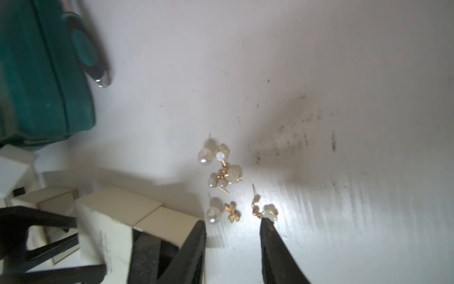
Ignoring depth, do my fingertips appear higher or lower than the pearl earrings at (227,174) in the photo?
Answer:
Lower
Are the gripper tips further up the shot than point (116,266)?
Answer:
Yes
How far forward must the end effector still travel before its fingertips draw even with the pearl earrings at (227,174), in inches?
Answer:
About 1.5 inches
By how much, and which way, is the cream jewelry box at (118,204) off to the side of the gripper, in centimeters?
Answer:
Left: 10.8 centimeters
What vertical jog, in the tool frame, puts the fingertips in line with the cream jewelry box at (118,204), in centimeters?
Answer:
Down: 3.4 centimeters
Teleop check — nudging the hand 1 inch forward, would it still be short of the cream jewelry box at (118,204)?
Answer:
Yes
